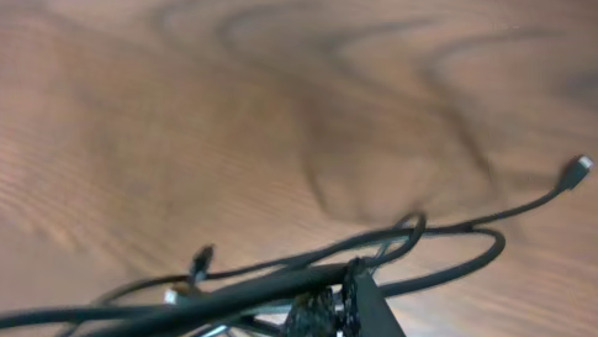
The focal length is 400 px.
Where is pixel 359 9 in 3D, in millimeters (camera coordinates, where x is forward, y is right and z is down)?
(338, 52, -136)

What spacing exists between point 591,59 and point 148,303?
0.41m

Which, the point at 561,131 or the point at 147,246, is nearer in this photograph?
the point at 561,131

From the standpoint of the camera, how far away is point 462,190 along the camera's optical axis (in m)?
0.29

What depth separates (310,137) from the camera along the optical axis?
33.9 centimetres

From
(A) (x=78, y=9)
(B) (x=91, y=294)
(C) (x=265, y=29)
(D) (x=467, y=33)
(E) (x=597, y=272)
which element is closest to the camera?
(E) (x=597, y=272)

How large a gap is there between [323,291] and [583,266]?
248 millimetres

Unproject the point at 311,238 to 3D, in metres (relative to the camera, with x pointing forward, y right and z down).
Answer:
(0.326, 0.011, 0.057)

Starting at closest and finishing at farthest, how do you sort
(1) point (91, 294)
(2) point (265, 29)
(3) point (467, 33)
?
(3) point (467, 33)
(2) point (265, 29)
(1) point (91, 294)

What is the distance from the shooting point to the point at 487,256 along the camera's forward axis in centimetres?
27.5

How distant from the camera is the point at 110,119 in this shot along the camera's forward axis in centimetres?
42.7

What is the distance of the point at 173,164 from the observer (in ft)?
1.27

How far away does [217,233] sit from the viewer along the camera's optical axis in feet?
1.18

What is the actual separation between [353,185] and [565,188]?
150mm

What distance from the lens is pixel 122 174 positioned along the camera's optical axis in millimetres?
410

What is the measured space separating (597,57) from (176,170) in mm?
355

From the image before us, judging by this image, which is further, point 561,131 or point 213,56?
point 213,56

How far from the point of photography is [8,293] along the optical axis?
0.45m

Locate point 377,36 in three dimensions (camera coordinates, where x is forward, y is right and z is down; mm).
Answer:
(329, 66, -110)

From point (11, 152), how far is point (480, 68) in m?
0.50

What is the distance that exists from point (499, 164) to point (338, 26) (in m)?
0.18

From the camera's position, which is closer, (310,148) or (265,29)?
(310,148)

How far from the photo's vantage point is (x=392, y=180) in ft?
1.01
